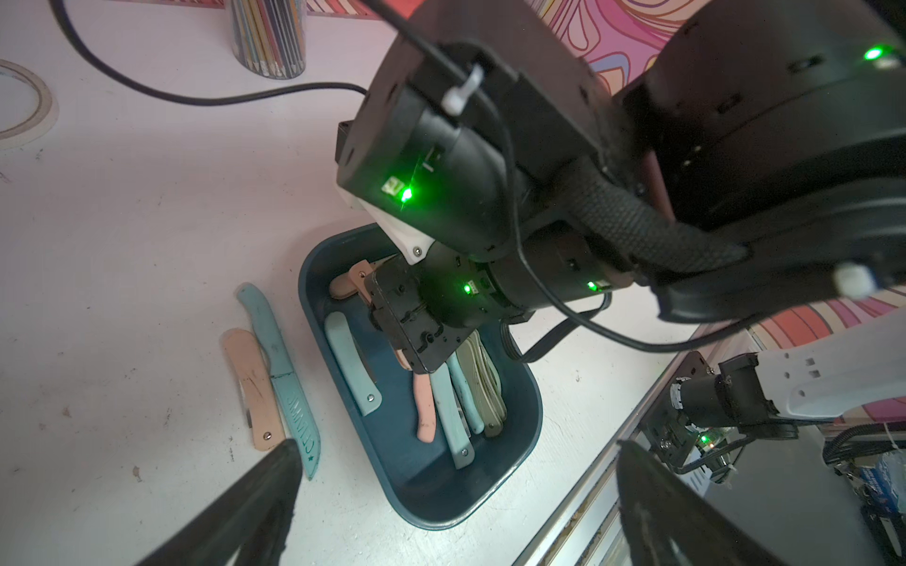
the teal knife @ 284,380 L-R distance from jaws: Left: 0.14 m.
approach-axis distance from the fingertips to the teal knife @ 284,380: 0.14 m.
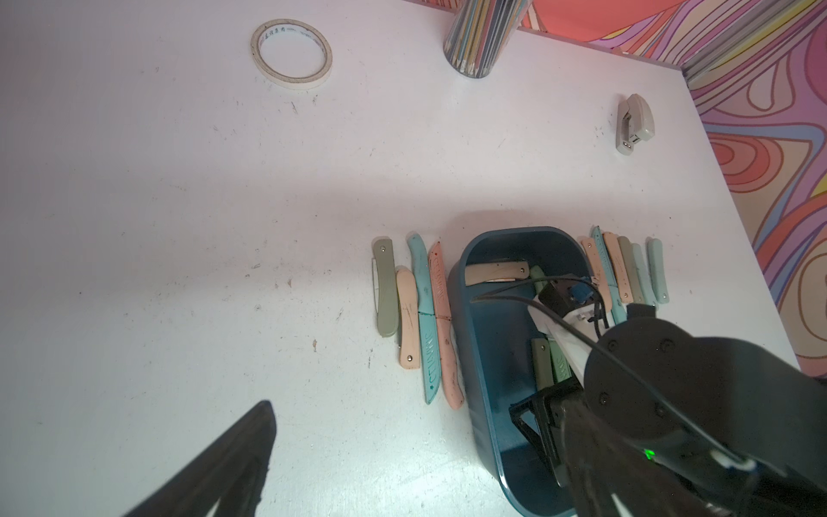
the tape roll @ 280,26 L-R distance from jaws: Left: 0.16 m.
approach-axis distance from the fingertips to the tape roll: 0.37 m.
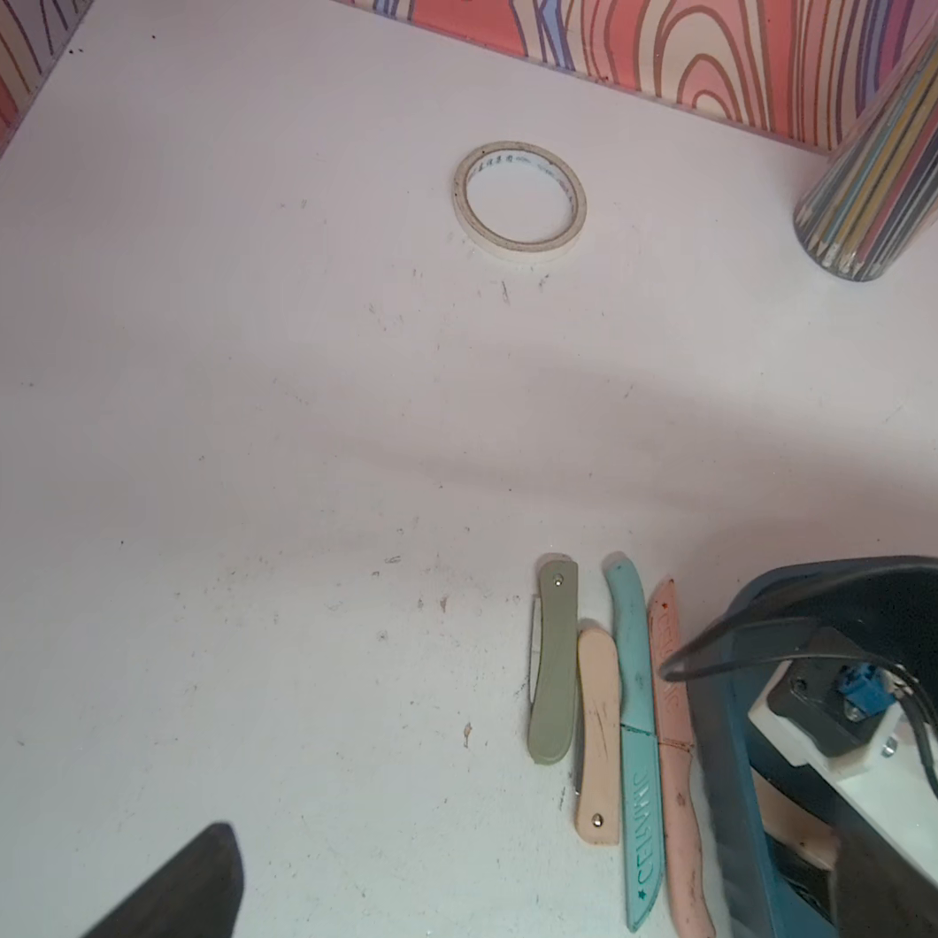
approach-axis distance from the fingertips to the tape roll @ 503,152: 0.41 m.
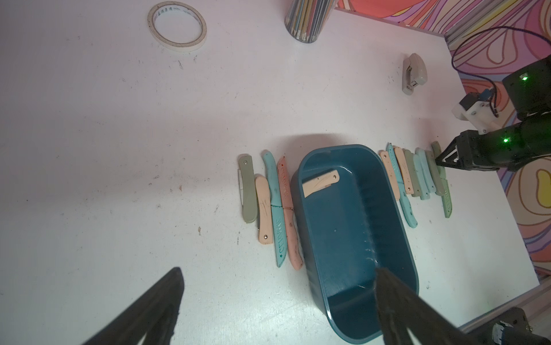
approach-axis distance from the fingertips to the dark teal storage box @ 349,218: 0.21 m.
